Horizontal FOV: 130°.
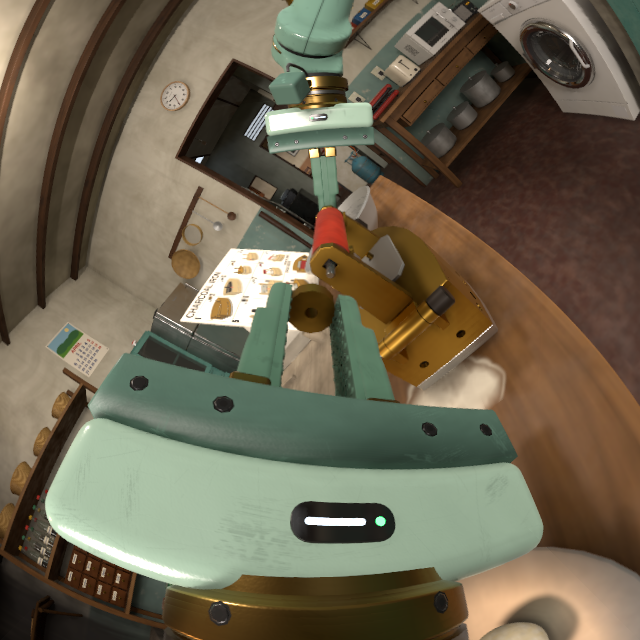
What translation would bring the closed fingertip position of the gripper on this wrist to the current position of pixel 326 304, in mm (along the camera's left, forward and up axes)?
(-8, -9, 0)

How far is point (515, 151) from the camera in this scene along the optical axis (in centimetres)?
132.9

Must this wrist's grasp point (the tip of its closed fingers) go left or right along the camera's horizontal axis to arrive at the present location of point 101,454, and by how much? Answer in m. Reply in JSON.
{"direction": "left", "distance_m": 0.035}

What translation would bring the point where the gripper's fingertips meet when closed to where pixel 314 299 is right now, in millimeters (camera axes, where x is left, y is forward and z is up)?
(-2, -10, 2)

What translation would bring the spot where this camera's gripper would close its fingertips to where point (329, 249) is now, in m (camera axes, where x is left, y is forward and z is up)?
(-0.011, 0.036, 0.040)

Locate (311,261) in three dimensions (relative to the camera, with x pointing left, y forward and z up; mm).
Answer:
(6, 194, 41)

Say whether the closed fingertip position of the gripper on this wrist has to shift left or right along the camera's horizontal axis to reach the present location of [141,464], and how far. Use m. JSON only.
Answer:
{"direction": "left", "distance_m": 0.027}

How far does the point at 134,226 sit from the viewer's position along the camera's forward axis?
2.480m

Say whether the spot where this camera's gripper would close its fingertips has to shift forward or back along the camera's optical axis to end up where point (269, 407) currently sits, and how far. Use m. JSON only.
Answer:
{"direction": "back", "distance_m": 0.093}

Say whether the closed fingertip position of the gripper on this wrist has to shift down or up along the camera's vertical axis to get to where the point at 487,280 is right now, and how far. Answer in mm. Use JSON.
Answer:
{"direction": "up", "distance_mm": 32}

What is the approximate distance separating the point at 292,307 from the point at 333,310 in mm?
21

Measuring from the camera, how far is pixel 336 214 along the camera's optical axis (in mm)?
258

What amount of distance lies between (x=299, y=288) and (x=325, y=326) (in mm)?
25

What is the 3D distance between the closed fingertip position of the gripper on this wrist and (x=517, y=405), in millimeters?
166

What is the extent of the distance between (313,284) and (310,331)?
2.6cm

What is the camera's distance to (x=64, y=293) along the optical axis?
7.466 ft

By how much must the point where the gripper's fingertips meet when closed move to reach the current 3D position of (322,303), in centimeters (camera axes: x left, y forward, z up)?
(-0.6, -0.9, 0.0)

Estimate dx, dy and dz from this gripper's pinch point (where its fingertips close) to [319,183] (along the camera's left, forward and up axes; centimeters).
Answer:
(-0.4, 13.7, 14.4)

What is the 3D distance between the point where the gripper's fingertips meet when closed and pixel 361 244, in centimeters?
17.5

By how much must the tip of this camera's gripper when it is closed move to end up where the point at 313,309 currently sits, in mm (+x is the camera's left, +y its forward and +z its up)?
(-1, 3, -2)
